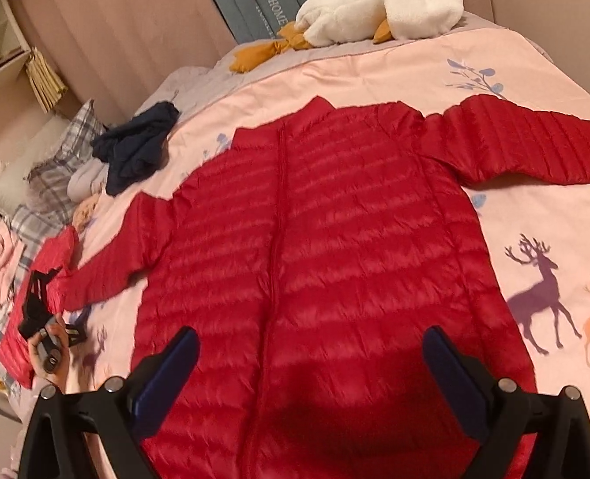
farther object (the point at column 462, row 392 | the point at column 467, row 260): the point at column 467, row 260
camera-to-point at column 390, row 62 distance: 19 inches
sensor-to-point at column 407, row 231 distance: 9 inches
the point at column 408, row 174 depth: 10 inches
